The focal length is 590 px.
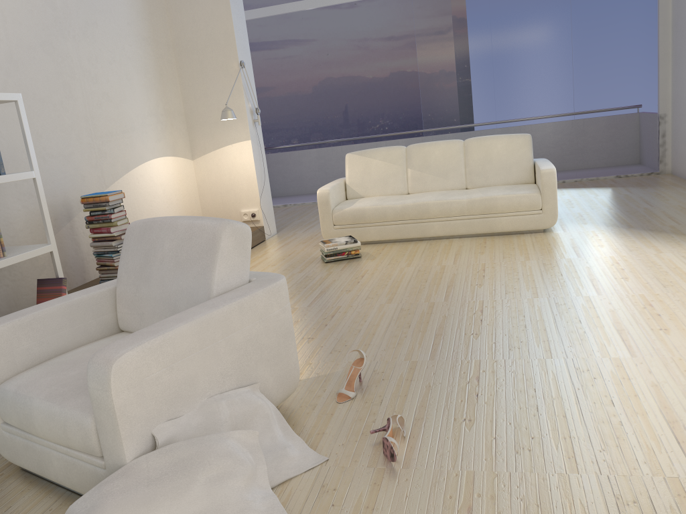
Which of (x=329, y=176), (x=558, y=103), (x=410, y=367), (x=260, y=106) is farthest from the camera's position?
(x=260, y=106)

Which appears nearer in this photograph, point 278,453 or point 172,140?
point 278,453

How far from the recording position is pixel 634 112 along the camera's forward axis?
7667 millimetres

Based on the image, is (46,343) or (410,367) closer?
(46,343)

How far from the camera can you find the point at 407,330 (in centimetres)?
329

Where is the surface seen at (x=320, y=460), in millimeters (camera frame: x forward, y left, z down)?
(2112, 80, 725)

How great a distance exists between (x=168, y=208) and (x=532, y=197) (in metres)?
3.49

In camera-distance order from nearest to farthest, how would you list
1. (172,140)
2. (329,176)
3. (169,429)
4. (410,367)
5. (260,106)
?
(169,429) → (410,367) → (172,140) → (329,176) → (260,106)

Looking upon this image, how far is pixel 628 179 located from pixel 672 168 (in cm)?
54

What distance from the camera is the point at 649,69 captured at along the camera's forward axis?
7.51 meters

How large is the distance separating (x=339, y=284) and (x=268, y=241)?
223cm

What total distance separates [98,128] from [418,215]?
9.39 ft

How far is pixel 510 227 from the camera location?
5.28m

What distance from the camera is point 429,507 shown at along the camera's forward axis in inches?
70.7

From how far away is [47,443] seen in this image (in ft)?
6.76

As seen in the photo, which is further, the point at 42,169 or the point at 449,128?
the point at 449,128

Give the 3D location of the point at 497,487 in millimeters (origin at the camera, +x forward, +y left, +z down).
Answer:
(1851, -481, 719)

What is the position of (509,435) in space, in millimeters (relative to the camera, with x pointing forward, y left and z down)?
(2132, -597, 641)

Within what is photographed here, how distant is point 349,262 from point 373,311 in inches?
54.3

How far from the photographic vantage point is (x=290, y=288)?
4429 mm

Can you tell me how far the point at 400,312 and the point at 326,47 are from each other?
35.5ft

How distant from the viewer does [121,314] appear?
259 centimetres

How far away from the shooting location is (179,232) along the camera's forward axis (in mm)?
2414
